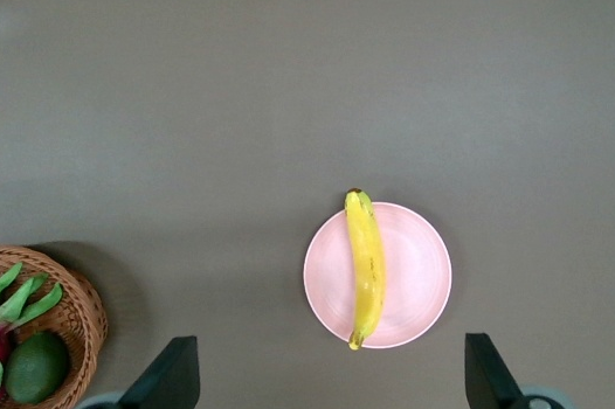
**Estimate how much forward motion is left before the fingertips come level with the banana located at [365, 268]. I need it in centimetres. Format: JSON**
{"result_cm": 40.4}

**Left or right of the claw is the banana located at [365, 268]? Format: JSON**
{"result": "right"}

